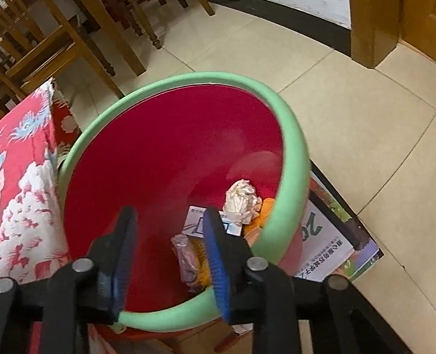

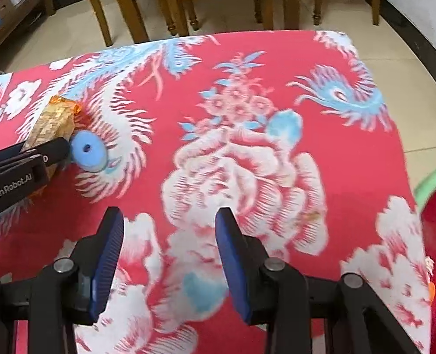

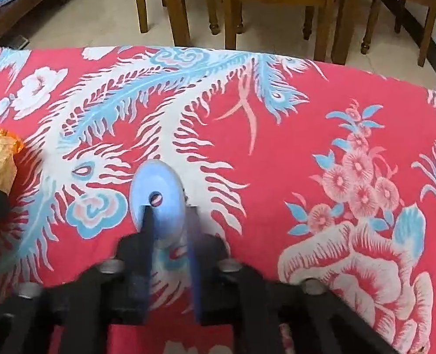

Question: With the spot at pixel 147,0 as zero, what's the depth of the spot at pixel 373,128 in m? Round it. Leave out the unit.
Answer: -1.36

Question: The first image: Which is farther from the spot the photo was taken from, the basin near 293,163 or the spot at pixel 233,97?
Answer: spot at pixel 233,97

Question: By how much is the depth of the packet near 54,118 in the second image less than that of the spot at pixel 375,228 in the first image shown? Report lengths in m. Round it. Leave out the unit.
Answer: 0.40

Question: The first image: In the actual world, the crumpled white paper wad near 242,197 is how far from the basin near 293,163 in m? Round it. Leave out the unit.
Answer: 0.24

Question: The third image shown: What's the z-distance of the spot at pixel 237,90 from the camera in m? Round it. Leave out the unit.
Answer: 0.19

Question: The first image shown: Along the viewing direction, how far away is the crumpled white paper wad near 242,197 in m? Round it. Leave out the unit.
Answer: 0.39

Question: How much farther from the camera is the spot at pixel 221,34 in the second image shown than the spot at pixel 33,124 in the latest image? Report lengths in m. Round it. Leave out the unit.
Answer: 0.10

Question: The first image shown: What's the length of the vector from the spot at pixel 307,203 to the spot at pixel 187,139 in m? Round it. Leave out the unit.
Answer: 0.21

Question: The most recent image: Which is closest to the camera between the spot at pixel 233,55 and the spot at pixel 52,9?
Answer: spot at pixel 233,55

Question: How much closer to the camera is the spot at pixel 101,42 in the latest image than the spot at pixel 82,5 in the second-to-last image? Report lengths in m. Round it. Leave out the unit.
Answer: 0.58

